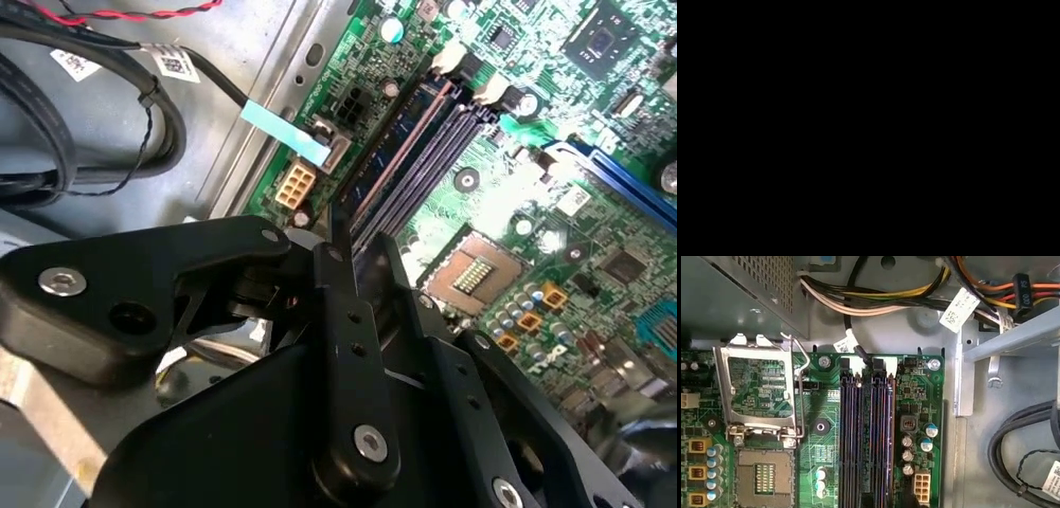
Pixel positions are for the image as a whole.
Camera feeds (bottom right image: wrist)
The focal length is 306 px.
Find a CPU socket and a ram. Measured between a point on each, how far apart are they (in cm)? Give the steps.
CPU socket: at (764, 478), depth ≈ 20.7 cm
Ram: at (889, 444), depth ≈ 19.0 cm
Offset across the image ≈ 8.8 cm
Depth offset = 20.7 − 19.0 = 1.7 cm
Distance = √(offset across the image² + depth offset²) = √(8.8² + 1.7²) = 9.0 cm
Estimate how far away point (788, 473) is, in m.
0.205
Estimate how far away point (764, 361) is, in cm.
20.4
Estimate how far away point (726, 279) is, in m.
0.099
